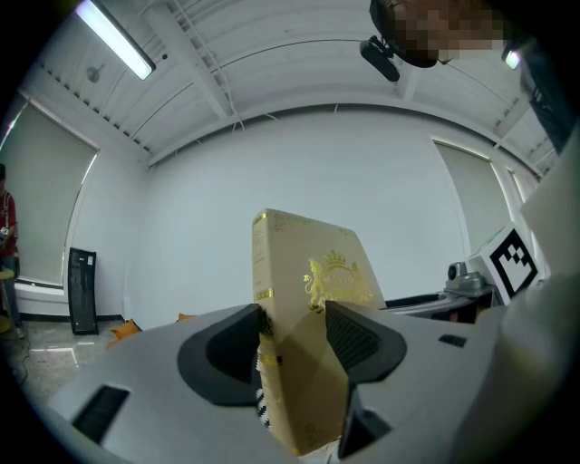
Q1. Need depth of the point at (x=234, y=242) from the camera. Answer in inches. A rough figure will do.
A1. 37

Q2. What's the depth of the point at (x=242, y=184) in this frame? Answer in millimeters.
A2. 1054

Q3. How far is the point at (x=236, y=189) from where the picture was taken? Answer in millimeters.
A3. 1053

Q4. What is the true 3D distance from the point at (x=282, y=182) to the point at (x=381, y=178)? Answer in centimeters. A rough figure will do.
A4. 71

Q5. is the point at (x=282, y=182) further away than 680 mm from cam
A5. Yes

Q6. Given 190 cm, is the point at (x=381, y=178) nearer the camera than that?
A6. Yes

